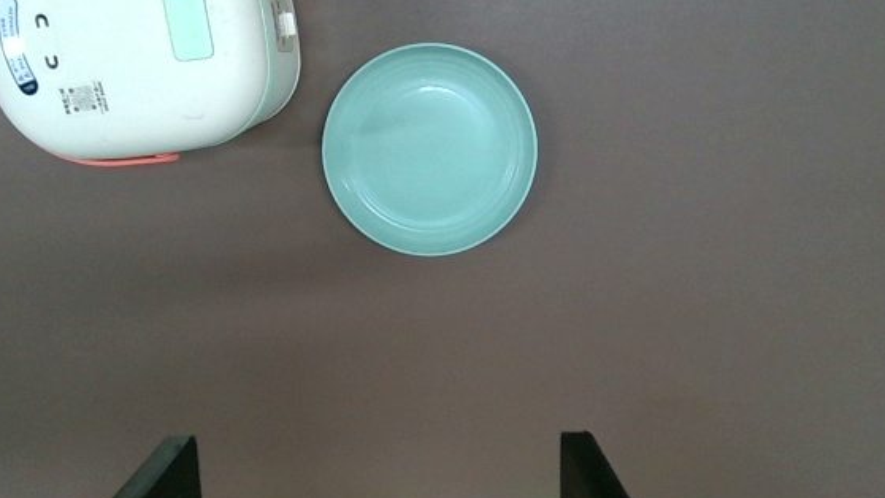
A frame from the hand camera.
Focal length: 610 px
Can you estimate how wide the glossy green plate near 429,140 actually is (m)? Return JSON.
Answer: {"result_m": 0.198}
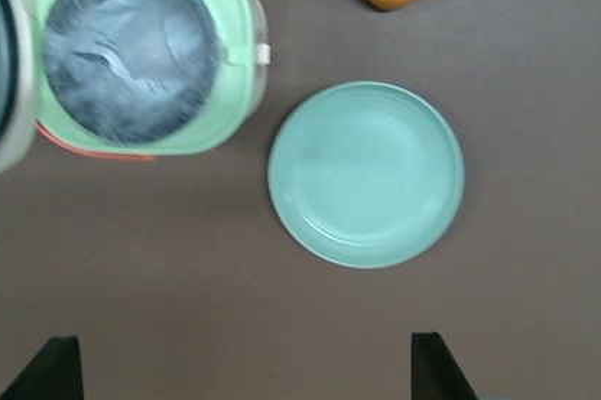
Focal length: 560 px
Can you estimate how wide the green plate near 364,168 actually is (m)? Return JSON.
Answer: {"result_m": 0.201}
